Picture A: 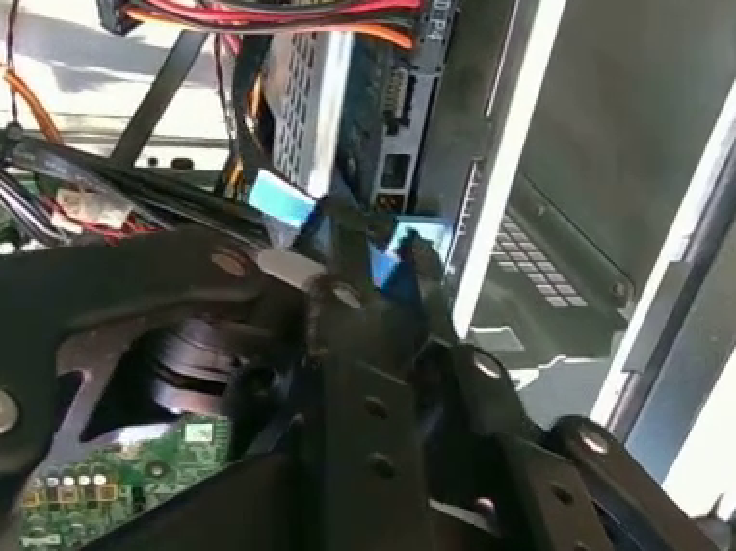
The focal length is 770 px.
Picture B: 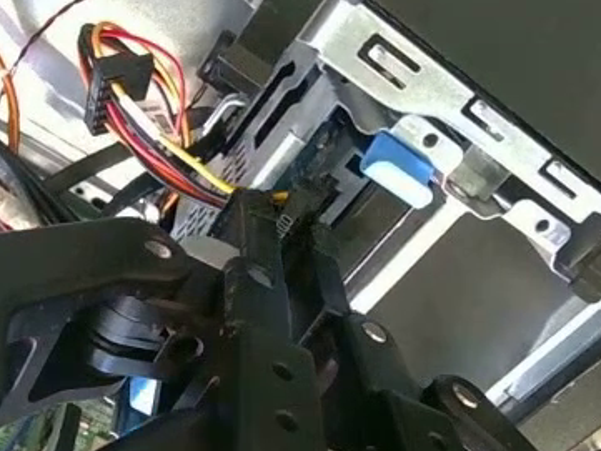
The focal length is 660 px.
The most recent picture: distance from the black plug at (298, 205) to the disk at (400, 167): 2.5 cm
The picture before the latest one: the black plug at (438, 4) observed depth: 13.6 cm
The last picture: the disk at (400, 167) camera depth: 14.7 cm
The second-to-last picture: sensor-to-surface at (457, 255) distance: 17.9 cm
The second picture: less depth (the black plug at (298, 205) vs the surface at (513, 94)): the surface at (513, 94)
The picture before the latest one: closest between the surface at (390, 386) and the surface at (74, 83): the surface at (390, 386)
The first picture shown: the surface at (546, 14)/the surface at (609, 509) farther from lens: the surface at (546, 14)
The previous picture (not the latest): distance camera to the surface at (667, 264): 17.8 cm
